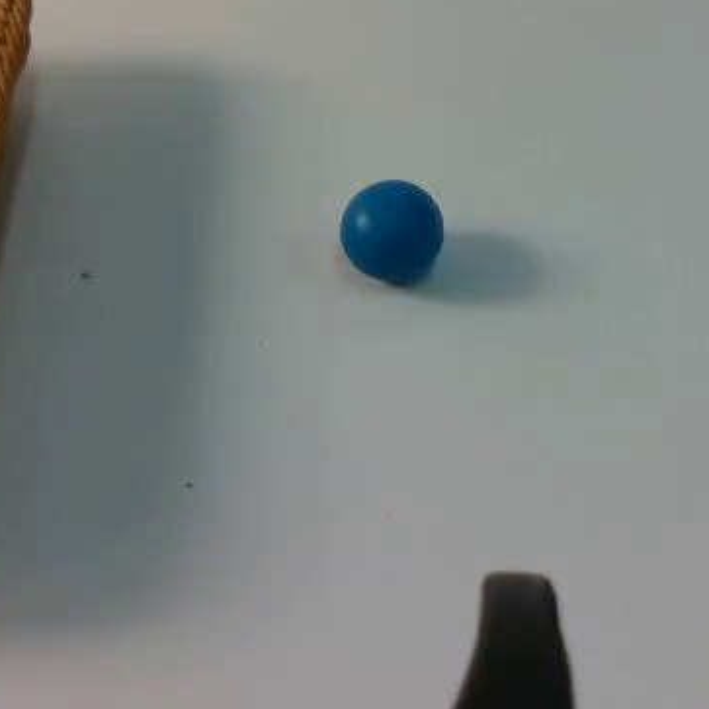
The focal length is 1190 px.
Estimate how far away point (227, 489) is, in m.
0.45
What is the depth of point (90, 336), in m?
0.50
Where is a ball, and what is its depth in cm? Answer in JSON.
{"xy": [391, 231], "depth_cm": 49.0}
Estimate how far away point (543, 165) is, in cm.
57.1
